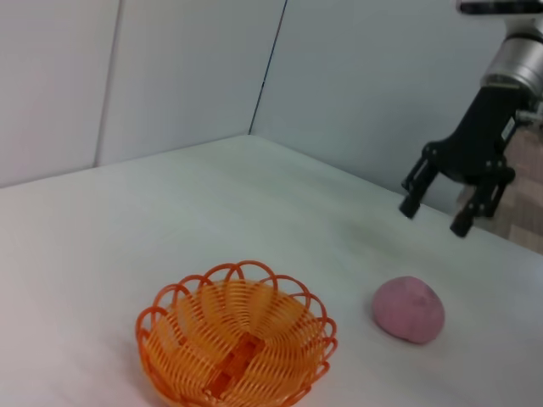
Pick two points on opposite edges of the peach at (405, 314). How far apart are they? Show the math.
Actual size ≈ 5.5 cm
Opposite edges: (391, 334), (427, 285)
Apparent size = √((427 - 391)² + (334 - 285)²) = 61 px
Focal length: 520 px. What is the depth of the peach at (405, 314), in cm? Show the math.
Distance from the camera = focal length × actual size / apparent size = 520 × 5.5 / 61 = 46.9 cm
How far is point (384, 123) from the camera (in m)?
0.86
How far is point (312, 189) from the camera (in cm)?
77.0
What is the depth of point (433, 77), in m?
0.82
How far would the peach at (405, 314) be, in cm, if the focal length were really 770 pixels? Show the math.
Distance from the camera = focal length × actual size / apparent size = 770 × 5.5 / 61 = 69.4 cm
